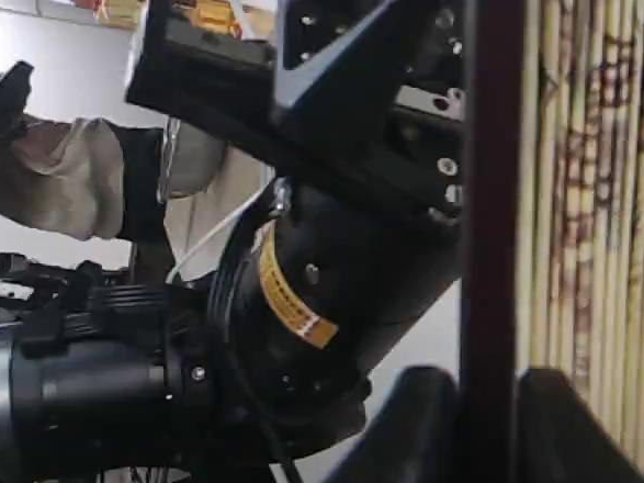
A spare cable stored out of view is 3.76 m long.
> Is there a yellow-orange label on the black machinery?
Yes, there is a yellow-orange label on it.
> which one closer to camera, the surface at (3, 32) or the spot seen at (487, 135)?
The spot seen at (487, 135).
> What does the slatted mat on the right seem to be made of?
Bamboo or thin wooden sticks
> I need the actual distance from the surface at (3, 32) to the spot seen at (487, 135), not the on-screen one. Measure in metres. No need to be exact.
3.8 metres.
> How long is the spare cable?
The spare cable is 3.76 m long.
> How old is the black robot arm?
I can't tell the arm's age from the photo.
